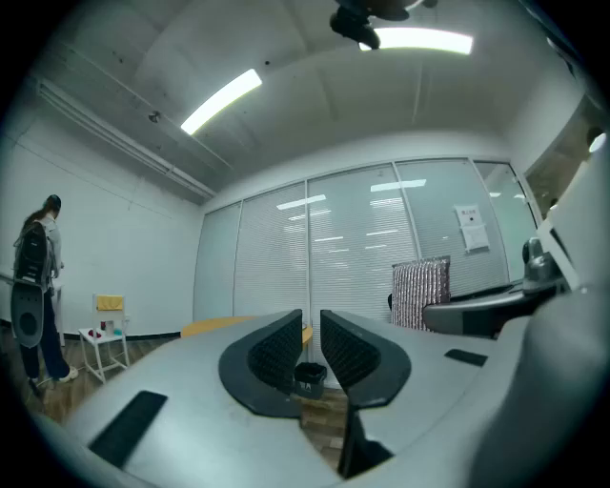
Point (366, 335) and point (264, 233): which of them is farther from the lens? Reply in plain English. My answer is point (264, 233).
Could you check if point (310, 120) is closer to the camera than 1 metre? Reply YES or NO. NO.
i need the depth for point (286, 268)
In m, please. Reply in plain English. Depth: 1.46 metres.
